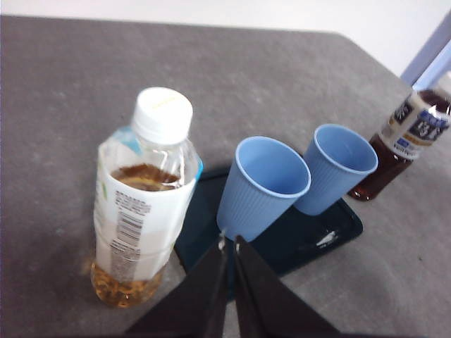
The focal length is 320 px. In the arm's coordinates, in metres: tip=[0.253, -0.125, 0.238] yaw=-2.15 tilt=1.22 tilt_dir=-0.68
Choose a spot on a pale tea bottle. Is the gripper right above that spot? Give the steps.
Pale tea bottle: pixel (144, 198)
Going straight down, the gripper lands: below the image
Error right in the image ~ -0.041 m
Error up in the image ~ 0.053 m
Image right, in the arm's axes = (cos(yaw), sin(yaw)) = (cos(-2.15), sin(-2.15)) = (-0.547, -0.837)
Image up, in the arm's axes = (-sin(yaw), cos(yaw)) = (0.837, -0.547)
Move = error right * image right + error up * image up = -0.041 * (-0.547, -0.837) + 0.053 * (0.837, -0.547) = (0.067, 0.005) m
New position = tip + move = (0.253, -0.125) + (0.067, 0.005) = (0.320, -0.120) m
Distance to move = sqrt(0.067**2 + 0.005**2) = 0.067 m
Lined up (within 0.02 m)? 0.067 >= 0.02, so no
